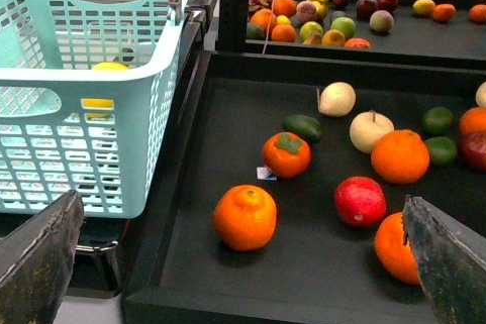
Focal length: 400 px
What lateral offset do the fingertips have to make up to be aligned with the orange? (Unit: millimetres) 43 millimetres right
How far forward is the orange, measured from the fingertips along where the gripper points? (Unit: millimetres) 321 millimetres
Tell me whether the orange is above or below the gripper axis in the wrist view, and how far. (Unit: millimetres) 307 millimetres down
